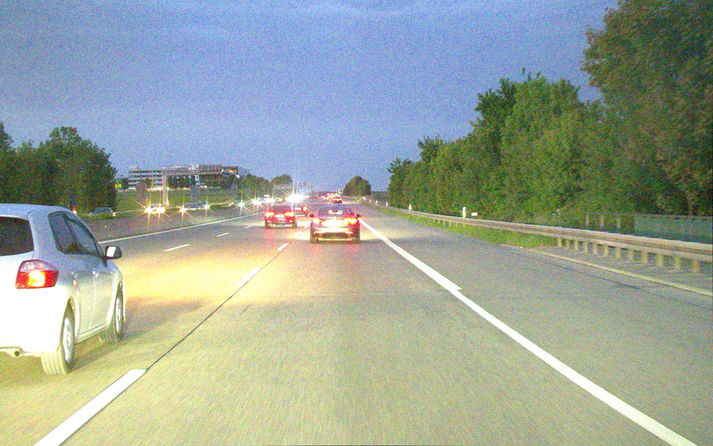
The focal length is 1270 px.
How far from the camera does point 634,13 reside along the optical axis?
135 feet

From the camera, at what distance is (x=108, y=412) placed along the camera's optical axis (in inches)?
363

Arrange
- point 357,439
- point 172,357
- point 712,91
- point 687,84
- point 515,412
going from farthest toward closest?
point 687,84 > point 712,91 > point 172,357 > point 515,412 > point 357,439

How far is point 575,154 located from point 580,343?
141 feet

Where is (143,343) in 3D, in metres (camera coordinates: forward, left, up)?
(13.84, 2.29, -1.36)

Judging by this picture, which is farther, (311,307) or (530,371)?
(311,307)

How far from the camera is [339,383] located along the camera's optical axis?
35.5ft

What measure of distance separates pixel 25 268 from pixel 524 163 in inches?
2263

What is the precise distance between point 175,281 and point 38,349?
14.8 m

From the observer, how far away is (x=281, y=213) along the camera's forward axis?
7190 centimetres

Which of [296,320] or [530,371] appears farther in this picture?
[296,320]

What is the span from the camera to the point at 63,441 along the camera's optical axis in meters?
8.07

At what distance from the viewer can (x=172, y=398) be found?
32.7 ft

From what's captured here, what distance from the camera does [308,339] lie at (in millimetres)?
14301

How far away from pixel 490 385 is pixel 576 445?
8.42ft

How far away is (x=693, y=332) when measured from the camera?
1506cm

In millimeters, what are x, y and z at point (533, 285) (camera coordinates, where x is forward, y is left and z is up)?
(23418, -3307, -1219)

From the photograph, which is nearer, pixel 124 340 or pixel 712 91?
pixel 124 340

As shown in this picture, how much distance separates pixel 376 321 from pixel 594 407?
7.02m

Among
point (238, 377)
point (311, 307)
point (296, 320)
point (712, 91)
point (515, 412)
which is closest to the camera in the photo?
point (515, 412)

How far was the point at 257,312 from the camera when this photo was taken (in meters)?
17.7

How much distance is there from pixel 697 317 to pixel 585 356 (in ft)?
16.3

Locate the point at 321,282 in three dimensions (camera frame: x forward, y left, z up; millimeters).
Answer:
(24156, 628, -1208)
